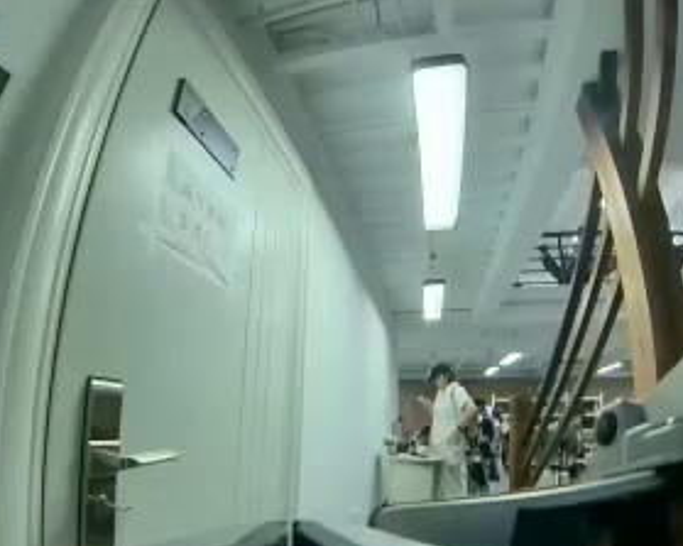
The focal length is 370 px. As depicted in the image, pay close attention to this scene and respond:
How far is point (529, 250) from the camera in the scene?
279.6cm

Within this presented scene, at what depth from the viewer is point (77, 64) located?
1.551ft

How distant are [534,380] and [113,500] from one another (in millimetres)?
5045

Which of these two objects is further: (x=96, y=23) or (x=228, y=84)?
(x=228, y=84)

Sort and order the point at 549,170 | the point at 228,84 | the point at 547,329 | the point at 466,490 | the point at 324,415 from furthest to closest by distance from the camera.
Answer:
the point at 547,329 > the point at 466,490 > the point at 549,170 > the point at 324,415 > the point at 228,84

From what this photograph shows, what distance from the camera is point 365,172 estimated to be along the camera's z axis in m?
2.303

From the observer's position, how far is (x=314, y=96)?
1756mm

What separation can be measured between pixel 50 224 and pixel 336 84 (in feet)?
5.085

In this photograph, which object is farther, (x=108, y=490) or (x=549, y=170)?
(x=549, y=170)

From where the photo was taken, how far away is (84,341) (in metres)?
0.460

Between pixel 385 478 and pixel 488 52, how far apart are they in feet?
10.649

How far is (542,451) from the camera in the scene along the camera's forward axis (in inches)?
84.60

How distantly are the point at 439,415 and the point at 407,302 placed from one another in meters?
1.245

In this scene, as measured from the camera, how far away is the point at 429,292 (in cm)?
325.8

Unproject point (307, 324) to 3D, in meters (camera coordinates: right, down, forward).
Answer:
(-0.138, 0.207, 1.490)

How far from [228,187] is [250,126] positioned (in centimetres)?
29.0

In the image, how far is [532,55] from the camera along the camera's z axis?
149.2 centimetres

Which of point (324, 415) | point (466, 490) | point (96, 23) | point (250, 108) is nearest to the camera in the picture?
point (96, 23)

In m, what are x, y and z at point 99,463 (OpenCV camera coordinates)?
(-0.358, 0.275, 0.425)

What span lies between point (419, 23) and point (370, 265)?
84.21 inches

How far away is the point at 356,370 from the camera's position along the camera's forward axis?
2372 millimetres

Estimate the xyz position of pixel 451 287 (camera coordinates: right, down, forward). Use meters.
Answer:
(1.113, 0.130, 3.745)

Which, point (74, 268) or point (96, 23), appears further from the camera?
point (96, 23)
